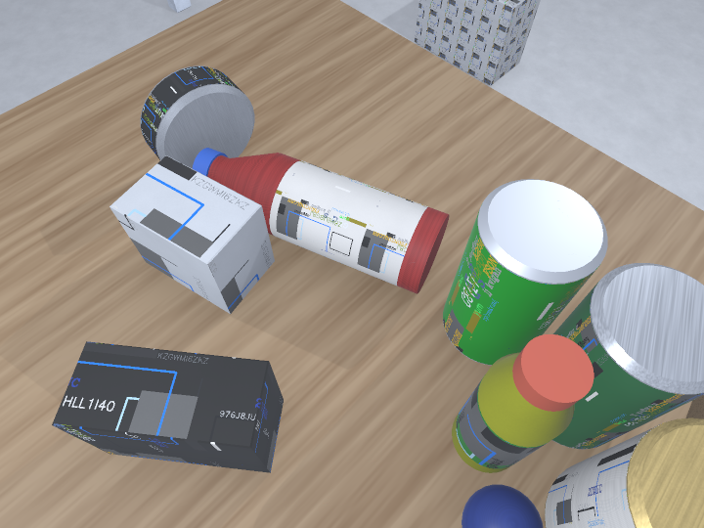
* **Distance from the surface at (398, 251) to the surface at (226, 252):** 111 mm
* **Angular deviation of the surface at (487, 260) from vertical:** 0°
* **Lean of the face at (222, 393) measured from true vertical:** 90°
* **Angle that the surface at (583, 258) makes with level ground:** 1°
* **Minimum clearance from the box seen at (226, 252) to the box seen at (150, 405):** 57 mm
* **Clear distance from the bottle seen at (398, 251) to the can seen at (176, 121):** 6 mm
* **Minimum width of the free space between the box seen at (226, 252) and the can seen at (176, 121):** 25 mm
